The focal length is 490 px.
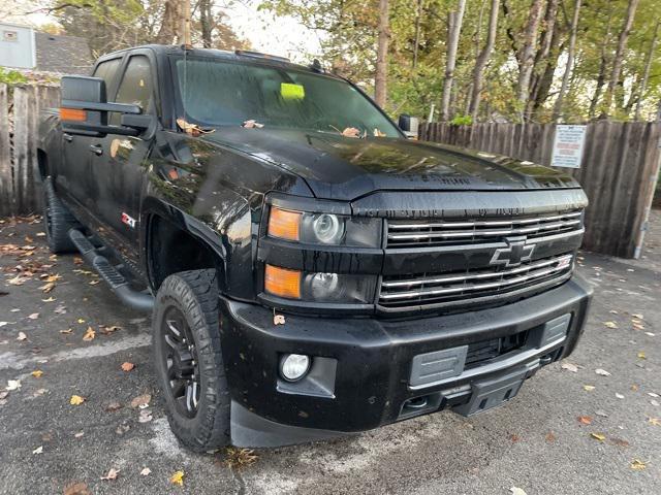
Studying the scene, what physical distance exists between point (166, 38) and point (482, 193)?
8.76 m

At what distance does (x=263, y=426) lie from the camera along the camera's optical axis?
1.98 metres

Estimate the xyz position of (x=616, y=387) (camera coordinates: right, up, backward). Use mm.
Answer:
(1969, -965, -3373)

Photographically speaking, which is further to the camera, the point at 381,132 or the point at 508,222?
the point at 381,132

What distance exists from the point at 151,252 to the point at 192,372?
0.87 meters

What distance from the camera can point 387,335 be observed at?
1.79 metres

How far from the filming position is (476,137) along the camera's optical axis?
28.9ft

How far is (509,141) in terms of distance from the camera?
26.7 feet

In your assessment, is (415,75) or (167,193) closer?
(167,193)

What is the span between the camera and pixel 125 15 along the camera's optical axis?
10586 millimetres

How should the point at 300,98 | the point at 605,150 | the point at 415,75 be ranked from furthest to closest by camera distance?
the point at 415,75 > the point at 605,150 > the point at 300,98

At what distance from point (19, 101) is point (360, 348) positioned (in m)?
7.21

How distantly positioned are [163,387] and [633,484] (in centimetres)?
241

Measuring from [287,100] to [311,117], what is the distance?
190mm

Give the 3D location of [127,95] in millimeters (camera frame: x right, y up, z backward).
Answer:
(-1455, 1092, -3508)

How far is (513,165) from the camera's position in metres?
2.54

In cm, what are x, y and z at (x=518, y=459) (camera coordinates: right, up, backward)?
(97, -110, -253)

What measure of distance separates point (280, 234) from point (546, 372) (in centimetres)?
261

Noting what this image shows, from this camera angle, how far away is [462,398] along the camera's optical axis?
203 cm

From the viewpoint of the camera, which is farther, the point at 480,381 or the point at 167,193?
the point at 167,193

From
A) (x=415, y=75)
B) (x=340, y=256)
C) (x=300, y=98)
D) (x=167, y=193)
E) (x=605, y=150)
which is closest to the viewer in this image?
(x=340, y=256)

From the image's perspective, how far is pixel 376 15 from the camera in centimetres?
1209

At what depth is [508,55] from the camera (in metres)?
16.9
